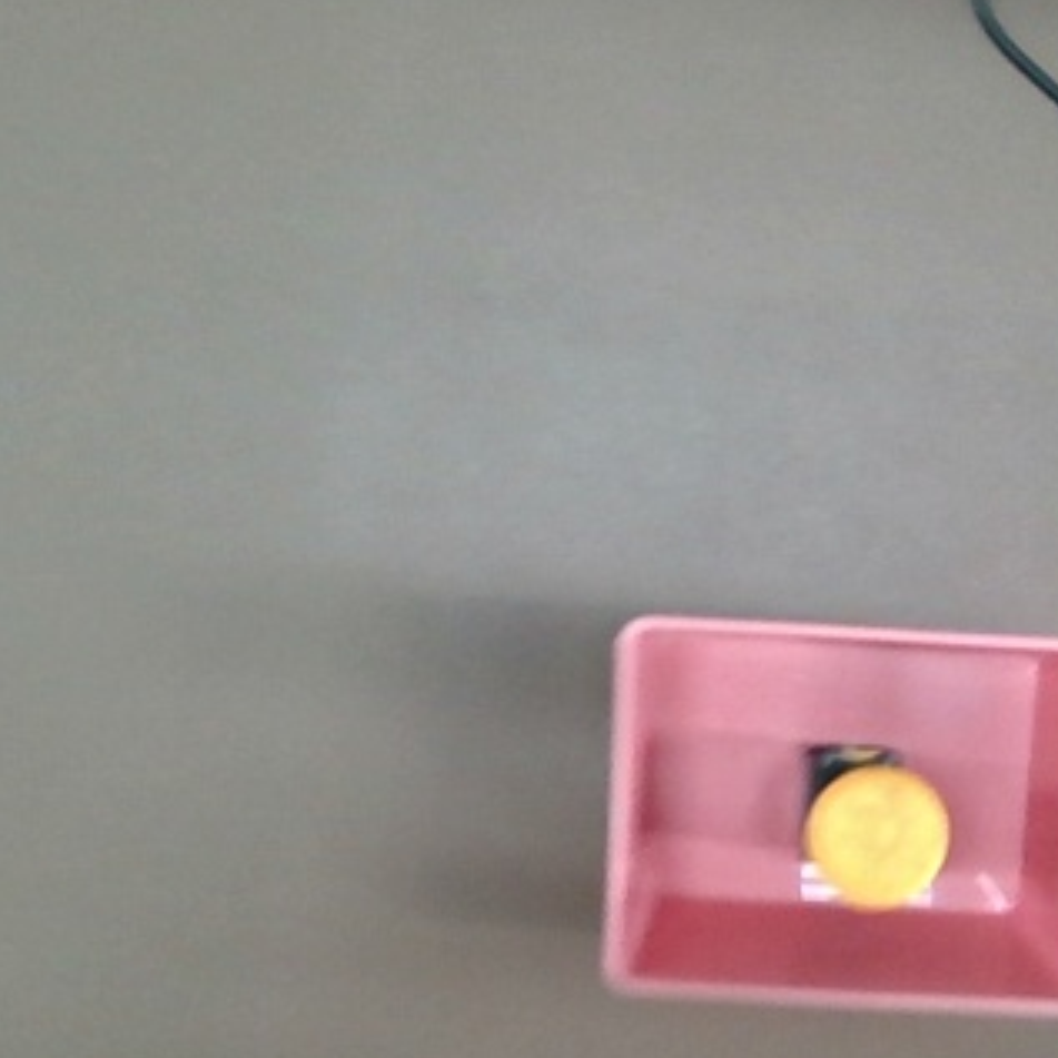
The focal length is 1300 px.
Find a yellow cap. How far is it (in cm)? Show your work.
Location: (876, 826)
Edges: (831, 883), (930, 784)
Size in the image = √((930 - 831)² + (883 - 784)²) = 140 px
Physical size ≈ 3.8 cm
Distance = focal length · physical size / size in the image = 1300 · 3.8 / 140 = 35.3 cm
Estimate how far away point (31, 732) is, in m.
0.437
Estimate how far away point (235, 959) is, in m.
0.447
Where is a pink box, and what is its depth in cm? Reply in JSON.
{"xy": [1002, 719], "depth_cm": 43.3}
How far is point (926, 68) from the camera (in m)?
0.407
